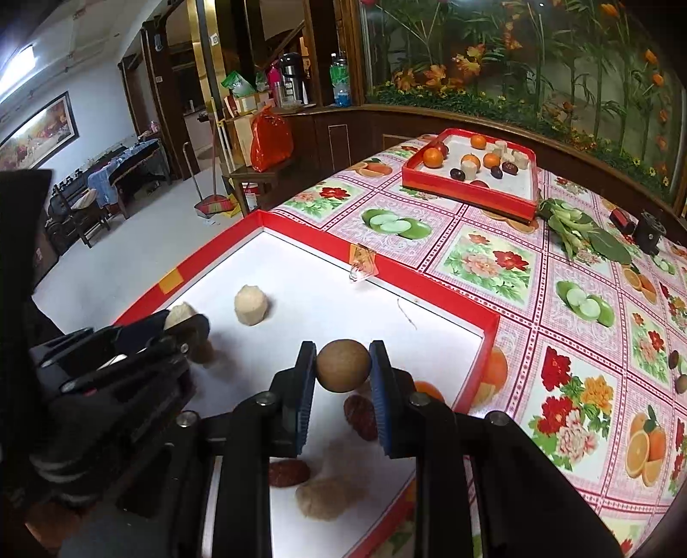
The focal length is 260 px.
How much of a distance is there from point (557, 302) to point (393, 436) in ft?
0.771

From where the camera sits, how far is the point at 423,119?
3.330 feet

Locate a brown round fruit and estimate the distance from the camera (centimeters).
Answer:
(344, 365), 10.1 centimeters

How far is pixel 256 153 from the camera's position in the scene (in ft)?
3.959

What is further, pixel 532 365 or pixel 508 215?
pixel 508 215

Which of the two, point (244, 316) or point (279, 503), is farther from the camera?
point (244, 316)

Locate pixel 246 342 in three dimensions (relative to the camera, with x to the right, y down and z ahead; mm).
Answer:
(-72, 46, 191)

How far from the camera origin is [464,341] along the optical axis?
7.07 inches

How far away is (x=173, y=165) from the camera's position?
280.1cm

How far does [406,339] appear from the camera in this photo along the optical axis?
18.7cm

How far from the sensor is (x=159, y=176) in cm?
297.8

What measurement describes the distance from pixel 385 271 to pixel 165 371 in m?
0.172

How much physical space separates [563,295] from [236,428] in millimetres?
288

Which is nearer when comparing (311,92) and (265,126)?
(265,126)

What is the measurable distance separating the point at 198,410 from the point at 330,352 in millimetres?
123

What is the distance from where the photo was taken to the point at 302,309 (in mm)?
212

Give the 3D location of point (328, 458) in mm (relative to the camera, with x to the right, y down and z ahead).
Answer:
(-7, 102, 131)

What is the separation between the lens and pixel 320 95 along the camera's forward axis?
1190mm
